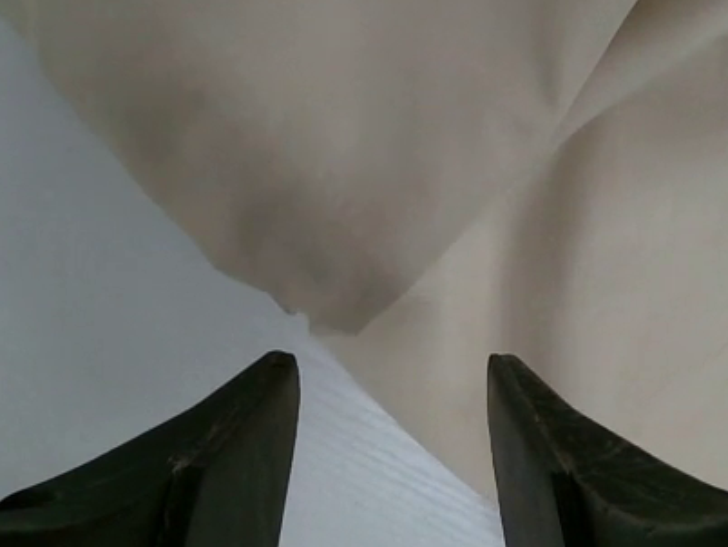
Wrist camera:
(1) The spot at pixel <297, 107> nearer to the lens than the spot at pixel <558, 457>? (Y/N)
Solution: N
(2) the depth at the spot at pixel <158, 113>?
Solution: 6.9 inches
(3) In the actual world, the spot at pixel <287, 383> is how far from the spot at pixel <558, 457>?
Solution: 2.6 inches
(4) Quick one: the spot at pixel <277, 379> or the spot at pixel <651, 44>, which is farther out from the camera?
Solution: The spot at pixel <651, 44>
